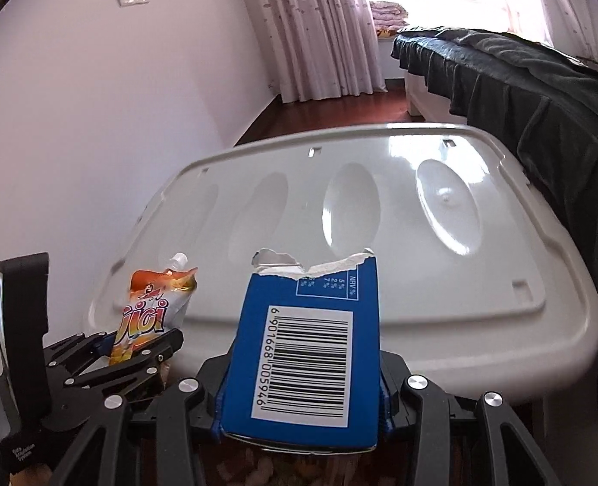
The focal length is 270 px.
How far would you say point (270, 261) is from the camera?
108mm

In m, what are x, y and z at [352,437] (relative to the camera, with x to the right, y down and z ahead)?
(0.015, 0.055, 0.059)

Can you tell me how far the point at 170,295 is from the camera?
18.5cm

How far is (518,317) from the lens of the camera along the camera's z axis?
16.5 cm

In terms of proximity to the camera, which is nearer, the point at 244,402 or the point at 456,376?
the point at 244,402

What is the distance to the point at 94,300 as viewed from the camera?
318 mm

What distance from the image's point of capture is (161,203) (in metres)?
0.464

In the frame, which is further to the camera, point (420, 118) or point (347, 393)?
point (420, 118)

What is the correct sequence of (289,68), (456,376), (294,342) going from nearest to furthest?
(294,342) → (456,376) → (289,68)

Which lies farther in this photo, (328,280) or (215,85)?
(215,85)

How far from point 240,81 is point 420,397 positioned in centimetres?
170.1

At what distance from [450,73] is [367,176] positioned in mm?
486

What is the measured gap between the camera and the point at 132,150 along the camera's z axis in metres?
0.671

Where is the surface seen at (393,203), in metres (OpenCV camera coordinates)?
(0.113, -0.050, 0.306)

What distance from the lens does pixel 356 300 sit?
90mm

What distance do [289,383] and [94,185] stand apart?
29.43 inches

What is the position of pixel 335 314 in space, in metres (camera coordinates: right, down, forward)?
(0.012, 0.024, 0.087)

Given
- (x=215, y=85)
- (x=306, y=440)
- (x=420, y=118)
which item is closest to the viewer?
(x=306, y=440)

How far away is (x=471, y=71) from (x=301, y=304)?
2.078 feet

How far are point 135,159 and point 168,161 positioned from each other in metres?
0.160

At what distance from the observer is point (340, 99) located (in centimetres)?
184.3

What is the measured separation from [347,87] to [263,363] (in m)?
2.181

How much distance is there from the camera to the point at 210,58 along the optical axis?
1.046m
